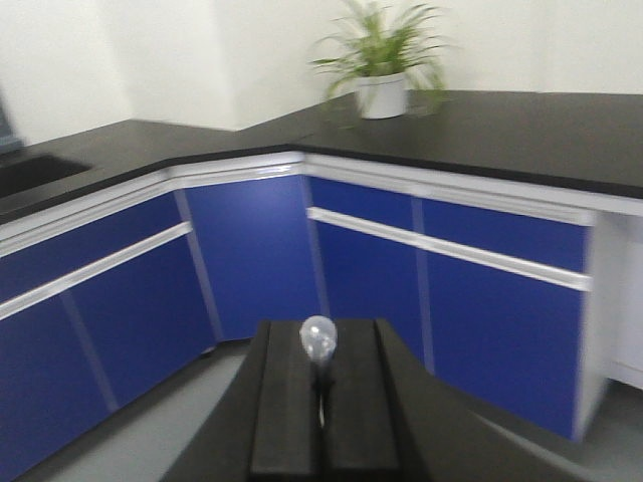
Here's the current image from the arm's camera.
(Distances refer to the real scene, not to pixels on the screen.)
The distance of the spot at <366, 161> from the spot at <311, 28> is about 74 cm.
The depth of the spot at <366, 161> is 125 cm.
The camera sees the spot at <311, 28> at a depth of 174 cm.
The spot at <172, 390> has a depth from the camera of 158 cm.
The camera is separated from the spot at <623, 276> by 125 cm.
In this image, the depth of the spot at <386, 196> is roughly 127 cm.
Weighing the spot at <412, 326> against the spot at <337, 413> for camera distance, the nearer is the spot at <337, 413>.
